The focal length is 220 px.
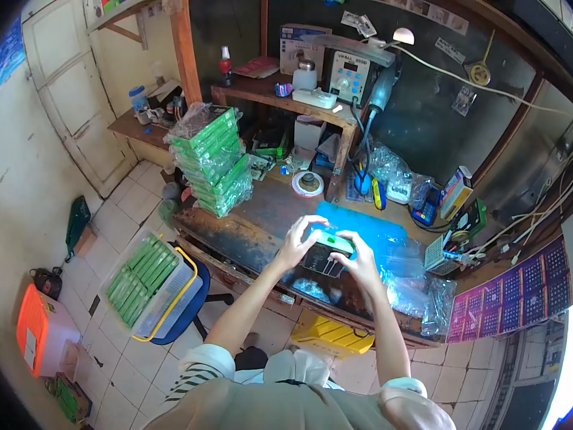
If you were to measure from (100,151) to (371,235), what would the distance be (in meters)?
2.276

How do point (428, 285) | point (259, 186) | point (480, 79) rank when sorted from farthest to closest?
point (259, 186) > point (428, 285) > point (480, 79)

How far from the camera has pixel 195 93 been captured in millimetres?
472

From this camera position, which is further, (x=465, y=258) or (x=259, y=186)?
(x=259, y=186)

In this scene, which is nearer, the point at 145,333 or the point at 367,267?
the point at 367,267

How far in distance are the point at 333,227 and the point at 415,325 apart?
1.241 feet

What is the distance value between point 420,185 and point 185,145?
66.5 cm

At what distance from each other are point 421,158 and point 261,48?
71.5 cm

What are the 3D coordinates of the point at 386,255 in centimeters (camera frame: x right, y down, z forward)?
(28.3, 11.8, 57.8)

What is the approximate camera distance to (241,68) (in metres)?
0.544

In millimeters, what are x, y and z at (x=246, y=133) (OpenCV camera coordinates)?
(-157, -315, 800)

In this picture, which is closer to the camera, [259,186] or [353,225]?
[353,225]

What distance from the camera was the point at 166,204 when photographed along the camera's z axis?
1272 mm

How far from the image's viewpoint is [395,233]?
618 millimetres

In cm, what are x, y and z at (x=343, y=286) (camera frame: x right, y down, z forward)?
(14.7, 18.8, 54.1)

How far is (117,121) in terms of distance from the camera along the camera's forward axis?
0.910m

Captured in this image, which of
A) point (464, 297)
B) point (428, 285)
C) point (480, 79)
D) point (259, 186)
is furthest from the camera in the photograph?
point (259, 186)

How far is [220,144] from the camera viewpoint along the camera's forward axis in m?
0.527

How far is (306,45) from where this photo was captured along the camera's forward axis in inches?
17.92

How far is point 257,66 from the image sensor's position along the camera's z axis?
554 mm

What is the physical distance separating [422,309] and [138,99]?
144.9 centimetres

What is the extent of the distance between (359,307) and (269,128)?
72.0cm

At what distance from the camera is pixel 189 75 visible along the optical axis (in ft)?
1.379
